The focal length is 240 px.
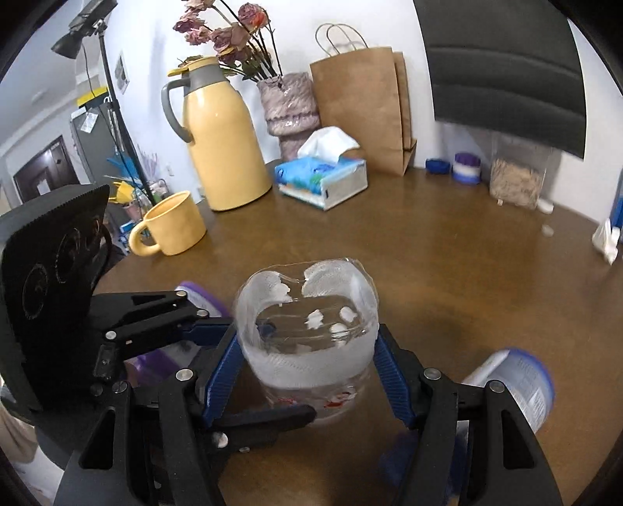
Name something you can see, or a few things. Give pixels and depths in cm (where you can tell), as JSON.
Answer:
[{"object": "clear plastic cup", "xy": [307, 343]}, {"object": "brown paper bag", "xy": [361, 104], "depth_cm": 38.4}, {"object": "brown wooden table", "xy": [447, 249], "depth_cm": 24.1}, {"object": "yellow thermos jug", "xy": [221, 136], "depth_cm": 35.6}, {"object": "open tissue box", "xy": [322, 175], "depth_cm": 33.4}, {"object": "black bag", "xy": [502, 65]}]

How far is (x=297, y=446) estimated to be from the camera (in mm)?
128

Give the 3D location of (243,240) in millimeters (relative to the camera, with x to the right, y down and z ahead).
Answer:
(-93, -35, 340)

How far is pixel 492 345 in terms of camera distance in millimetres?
145

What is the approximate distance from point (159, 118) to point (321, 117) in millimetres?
1189

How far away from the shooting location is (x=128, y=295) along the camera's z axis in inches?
5.03

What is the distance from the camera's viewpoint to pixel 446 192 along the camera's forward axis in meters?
0.341

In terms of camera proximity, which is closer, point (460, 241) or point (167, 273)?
point (460, 241)

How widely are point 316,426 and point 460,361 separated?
4.62 inches

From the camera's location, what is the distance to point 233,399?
163mm

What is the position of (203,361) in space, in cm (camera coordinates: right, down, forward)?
(-4.2, 3.9, 8.5)

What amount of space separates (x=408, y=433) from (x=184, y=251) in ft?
1.260

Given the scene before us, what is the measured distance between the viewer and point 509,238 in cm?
23.0

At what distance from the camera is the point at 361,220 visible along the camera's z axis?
32.0cm

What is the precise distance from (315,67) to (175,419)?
593 mm

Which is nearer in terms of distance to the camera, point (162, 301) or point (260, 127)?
point (162, 301)

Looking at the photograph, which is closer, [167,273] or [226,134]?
[167,273]

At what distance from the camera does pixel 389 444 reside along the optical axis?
11.6 centimetres
